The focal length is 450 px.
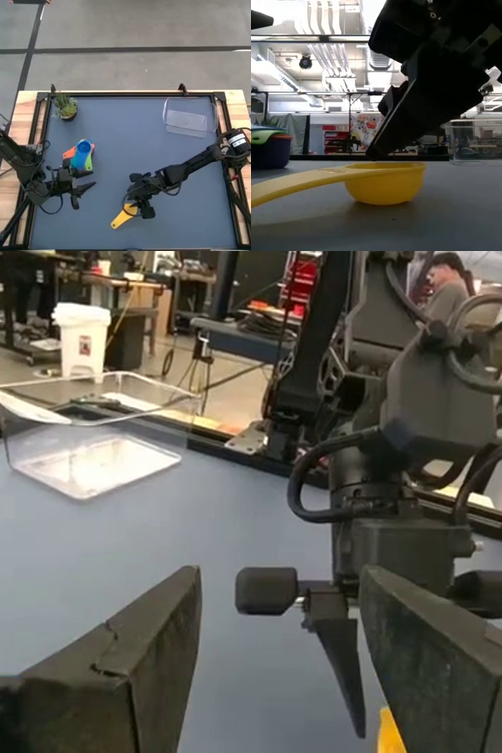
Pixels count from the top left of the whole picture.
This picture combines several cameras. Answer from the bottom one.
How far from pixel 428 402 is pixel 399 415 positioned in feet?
0.056

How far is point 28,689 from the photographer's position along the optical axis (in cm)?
3.5

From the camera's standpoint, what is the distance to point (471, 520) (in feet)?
2.136

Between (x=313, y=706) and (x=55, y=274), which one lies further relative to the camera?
(x=55, y=274)

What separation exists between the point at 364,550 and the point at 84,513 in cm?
34.6

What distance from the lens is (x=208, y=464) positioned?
0.690m

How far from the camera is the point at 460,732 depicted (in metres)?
0.066

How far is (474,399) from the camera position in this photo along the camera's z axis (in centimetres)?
23.9

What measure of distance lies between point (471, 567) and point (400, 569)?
0.376 m

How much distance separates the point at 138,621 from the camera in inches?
2.93

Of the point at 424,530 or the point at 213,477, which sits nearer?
the point at 424,530

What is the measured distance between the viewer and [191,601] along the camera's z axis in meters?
0.089

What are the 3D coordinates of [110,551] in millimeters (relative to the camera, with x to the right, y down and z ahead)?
(-138, 49, 442)

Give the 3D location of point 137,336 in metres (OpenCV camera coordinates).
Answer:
(-1.121, -1.629, 4.433)

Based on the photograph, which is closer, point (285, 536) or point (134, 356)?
point (285, 536)

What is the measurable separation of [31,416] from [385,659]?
1.536ft

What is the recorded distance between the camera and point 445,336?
0.239 metres
